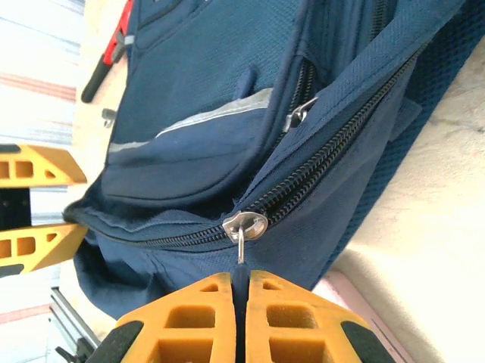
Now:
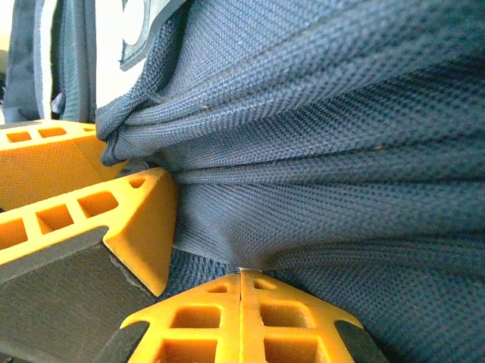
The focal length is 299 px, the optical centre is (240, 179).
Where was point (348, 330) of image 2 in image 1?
on the gripper
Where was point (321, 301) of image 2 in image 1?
on the gripper
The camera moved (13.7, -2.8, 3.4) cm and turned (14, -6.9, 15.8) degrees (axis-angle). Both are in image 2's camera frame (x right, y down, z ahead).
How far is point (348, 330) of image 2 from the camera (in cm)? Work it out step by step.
Same point in image 1: it moves with the camera, so can't triangulate
Depth ≈ 6.0 cm
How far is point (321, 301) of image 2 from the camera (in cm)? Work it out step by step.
Same point in image 1: it moves with the camera, so can't triangulate
Depth ≈ 7.2 cm
